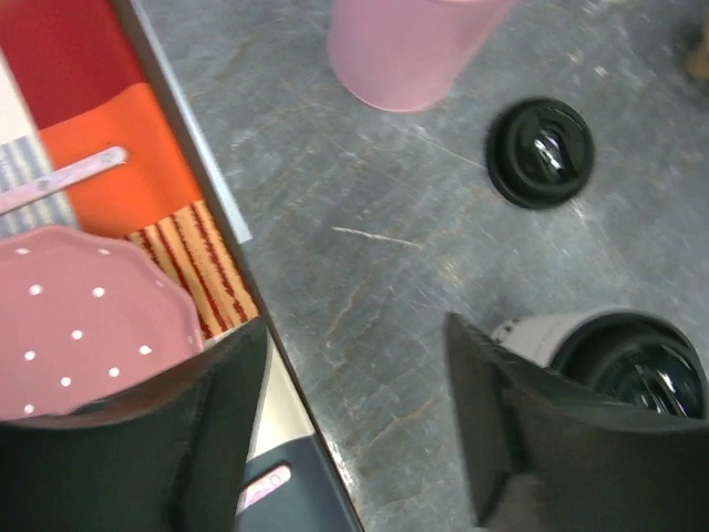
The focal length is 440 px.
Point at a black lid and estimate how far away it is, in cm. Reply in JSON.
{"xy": [540, 143], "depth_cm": 32.6}
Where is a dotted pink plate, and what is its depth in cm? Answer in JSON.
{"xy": [94, 321], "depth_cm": 29.7}
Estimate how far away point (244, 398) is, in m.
0.11
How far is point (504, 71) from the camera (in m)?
0.35
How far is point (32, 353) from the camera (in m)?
0.29
